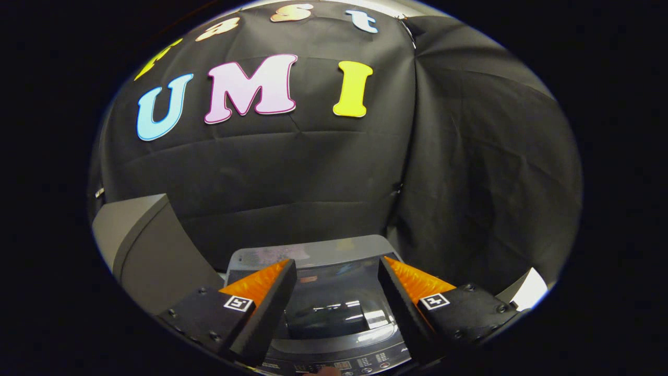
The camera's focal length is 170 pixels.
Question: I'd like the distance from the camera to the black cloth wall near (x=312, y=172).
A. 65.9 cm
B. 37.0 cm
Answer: A

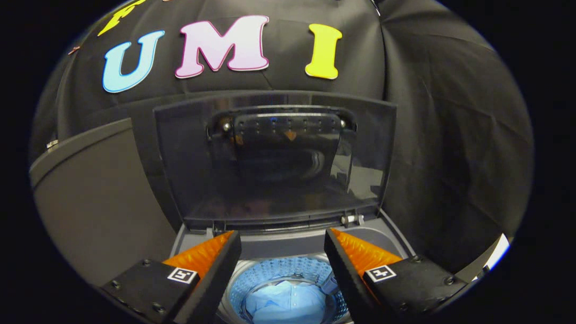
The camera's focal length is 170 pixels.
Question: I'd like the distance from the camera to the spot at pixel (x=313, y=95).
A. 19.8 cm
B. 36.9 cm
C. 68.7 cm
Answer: A

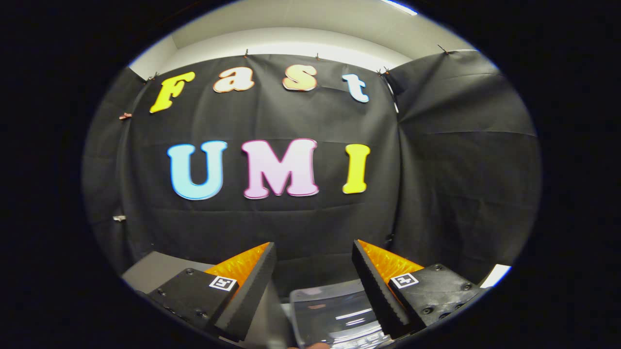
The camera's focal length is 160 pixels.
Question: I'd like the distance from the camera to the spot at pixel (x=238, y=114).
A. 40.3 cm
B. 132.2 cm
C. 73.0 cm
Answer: C

